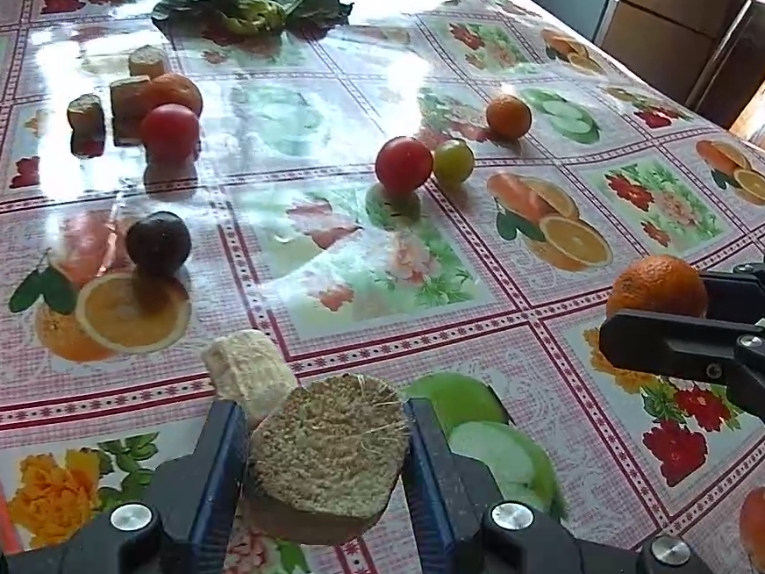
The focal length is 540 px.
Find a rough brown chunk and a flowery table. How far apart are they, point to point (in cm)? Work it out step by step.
Rough brown chunk: at (327, 459), depth ~ 9.8 cm
Flowery table: at (330, 261), depth ~ 24.9 cm
Difference in the image plane ~ 4.1 cm
Depth difference = 24.9 - 9.8 = 15.1 cm
Total distance = sqrt(difference in the image plane**2 + depth difference**2) = sqrt(4.1**2 + 15.1**2) = 15.6 cm
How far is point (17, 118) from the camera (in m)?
0.301
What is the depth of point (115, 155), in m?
0.284
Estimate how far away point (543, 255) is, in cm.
28.1
